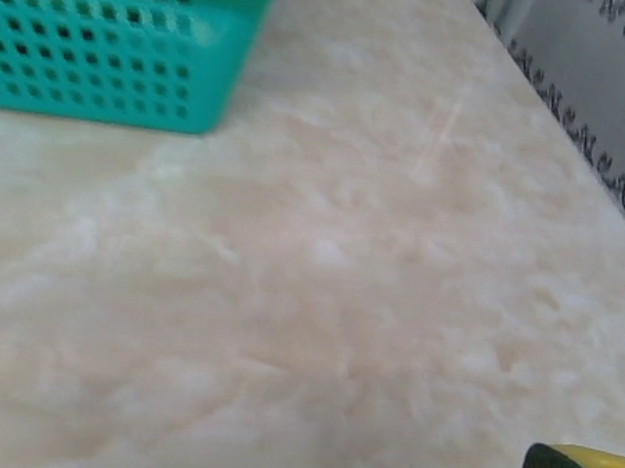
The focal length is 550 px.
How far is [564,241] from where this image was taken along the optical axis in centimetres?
31.0

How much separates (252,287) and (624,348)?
0.18 meters

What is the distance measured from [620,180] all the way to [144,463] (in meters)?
0.40

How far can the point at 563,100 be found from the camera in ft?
1.61

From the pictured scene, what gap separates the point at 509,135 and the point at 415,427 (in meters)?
0.23

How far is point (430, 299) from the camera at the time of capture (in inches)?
10.12

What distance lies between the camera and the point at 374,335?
23.6 centimetres

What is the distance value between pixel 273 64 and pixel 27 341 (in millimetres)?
249

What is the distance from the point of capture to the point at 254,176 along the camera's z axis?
0.29 m

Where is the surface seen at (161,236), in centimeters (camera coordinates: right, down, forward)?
(-7.0, 0.1, 24.7)

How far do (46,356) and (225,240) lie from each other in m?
0.10

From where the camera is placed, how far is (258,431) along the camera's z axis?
0.635 feet

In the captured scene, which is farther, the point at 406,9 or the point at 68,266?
the point at 406,9

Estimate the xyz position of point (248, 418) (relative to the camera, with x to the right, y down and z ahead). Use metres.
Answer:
(-0.024, 0.068, 0.196)

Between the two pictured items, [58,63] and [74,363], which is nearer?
[74,363]

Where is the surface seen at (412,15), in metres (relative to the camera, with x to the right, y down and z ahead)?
(0.082, -0.181, 0.472)

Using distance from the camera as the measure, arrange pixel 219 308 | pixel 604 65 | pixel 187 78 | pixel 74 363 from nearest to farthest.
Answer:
pixel 74 363, pixel 219 308, pixel 187 78, pixel 604 65

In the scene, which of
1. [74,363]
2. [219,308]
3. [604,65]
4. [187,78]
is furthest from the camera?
[604,65]

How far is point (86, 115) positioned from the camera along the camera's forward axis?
28.4 centimetres

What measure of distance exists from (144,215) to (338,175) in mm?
110

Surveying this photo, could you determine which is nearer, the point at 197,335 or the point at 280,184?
the point at 197,335

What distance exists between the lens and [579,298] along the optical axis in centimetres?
28.1

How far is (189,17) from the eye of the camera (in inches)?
9.33
